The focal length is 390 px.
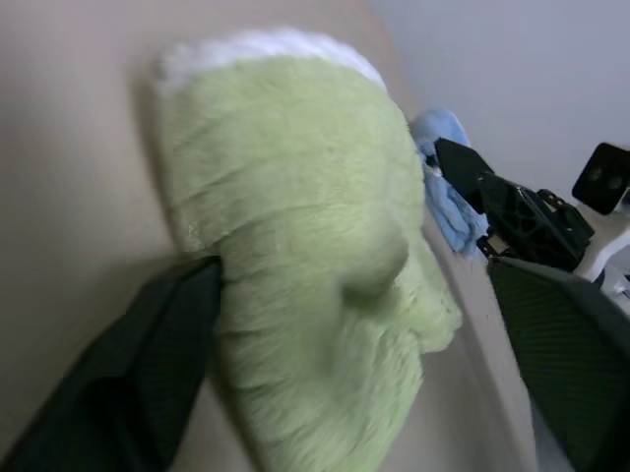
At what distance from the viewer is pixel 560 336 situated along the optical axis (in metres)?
0.07

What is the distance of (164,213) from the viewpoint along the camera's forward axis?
97mm

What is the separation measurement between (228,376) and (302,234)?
0.126 ft

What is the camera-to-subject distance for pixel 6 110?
8.1 cm

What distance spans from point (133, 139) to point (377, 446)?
0.11 meters

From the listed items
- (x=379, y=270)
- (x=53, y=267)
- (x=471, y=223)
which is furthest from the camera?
(x=471, y=223)

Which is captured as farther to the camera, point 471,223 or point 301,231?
point 471,223

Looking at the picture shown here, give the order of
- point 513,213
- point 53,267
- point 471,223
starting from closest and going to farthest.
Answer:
1. point 53,267
2. point 513,213
3. point 471,223

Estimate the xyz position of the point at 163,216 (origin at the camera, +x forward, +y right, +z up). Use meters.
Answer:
(0.097, -0.038, 0.005)

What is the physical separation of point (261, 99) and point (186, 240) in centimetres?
4.0

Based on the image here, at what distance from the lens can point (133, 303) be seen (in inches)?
2.72

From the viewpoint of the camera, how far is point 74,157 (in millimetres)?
88

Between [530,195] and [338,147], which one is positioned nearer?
[338,147]

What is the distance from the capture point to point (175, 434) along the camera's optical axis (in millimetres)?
70

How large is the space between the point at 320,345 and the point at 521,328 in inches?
1.88

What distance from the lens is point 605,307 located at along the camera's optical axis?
68 mm

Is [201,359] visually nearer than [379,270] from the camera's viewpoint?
Yes

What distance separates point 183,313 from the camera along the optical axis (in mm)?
74

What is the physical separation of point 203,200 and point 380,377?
0.234 feet

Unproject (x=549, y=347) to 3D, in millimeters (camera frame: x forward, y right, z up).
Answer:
(76, 46, -22)

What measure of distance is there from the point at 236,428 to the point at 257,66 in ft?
0.30

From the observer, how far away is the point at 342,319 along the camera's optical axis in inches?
4.21

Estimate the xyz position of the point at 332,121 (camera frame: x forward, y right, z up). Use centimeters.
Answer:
(10.5, 0.5, 3.1)
